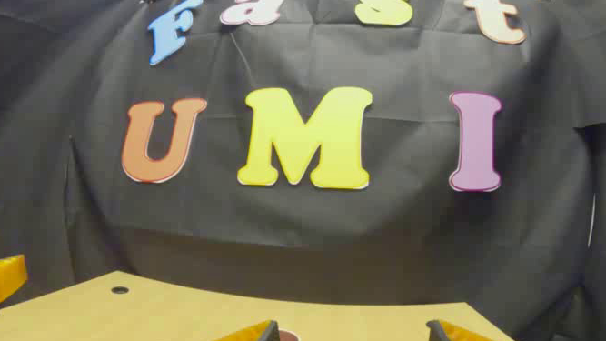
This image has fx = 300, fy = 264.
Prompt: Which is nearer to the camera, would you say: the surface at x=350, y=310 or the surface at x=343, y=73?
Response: The surface at x=350, y=310

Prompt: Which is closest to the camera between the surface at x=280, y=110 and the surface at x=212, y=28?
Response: The surface at x=280, y=110

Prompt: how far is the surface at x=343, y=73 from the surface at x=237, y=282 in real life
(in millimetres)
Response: 734 millimetres

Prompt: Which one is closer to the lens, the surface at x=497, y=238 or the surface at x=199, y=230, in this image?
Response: The surface at x=497, y=238

